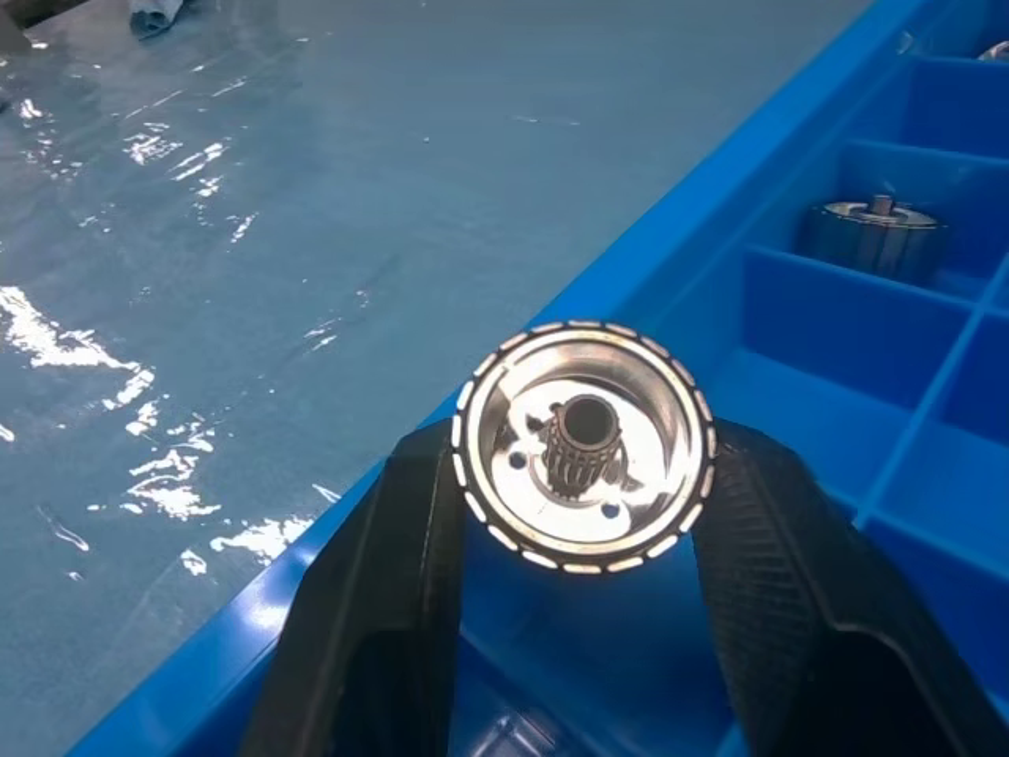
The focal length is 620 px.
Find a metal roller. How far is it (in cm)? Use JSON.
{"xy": [584, 429], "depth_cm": 9.1}
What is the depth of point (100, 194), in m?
0.368
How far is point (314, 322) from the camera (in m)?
0.247
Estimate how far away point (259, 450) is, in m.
0.204
